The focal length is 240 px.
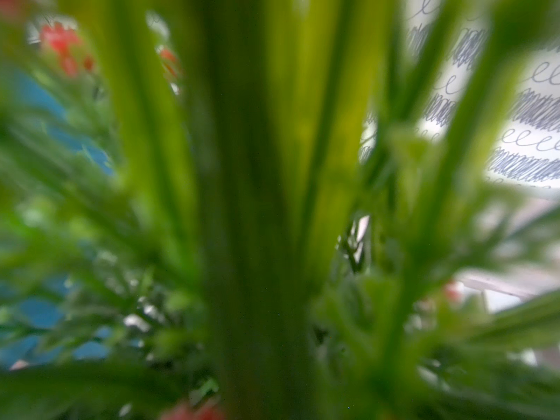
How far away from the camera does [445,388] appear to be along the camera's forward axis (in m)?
0.064

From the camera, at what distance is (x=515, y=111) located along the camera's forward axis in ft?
0.704

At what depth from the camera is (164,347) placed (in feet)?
0.241

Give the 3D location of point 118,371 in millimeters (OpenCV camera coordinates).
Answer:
(-43, 40, 64)

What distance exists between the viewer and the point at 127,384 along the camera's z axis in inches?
2.62

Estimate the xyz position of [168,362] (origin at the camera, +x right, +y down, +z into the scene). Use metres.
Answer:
(-0.036, 0.046, 0.076)

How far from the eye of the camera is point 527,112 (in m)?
0.212

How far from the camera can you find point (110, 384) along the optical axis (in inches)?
2.41

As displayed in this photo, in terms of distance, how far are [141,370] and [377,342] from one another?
69 millimetres

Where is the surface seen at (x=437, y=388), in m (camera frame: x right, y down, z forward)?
(0.042, 0.044, 0.063)

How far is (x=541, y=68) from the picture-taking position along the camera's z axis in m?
0.191

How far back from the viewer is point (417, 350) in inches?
2.50

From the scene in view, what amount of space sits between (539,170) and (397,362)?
0.302 metres

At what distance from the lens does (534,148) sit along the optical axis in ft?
0.750
